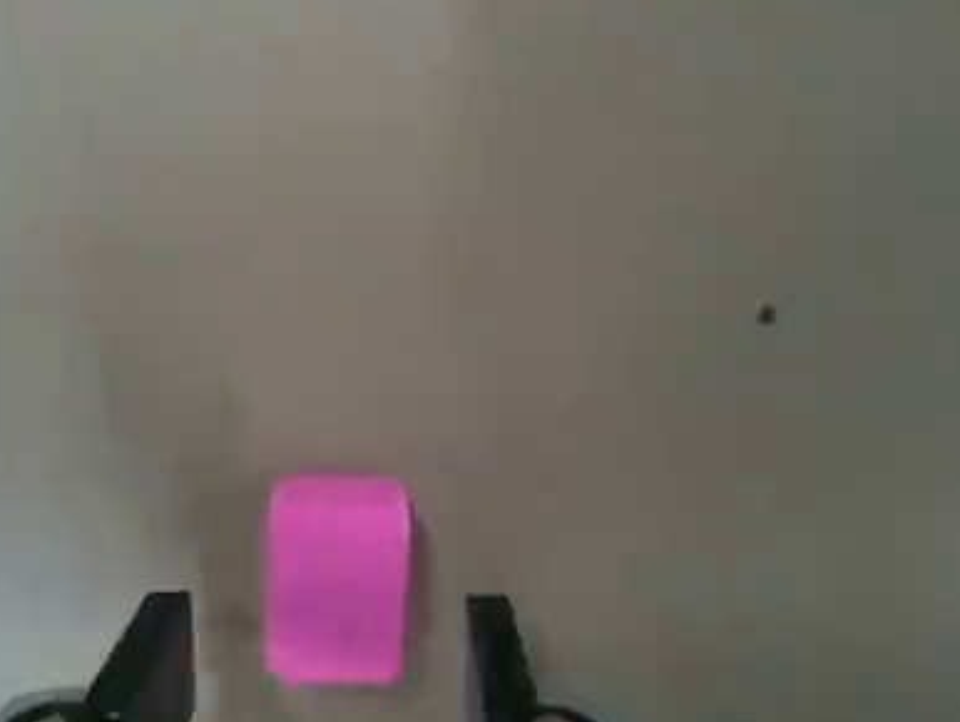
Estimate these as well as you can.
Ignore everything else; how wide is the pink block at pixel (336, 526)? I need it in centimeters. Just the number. 2.3
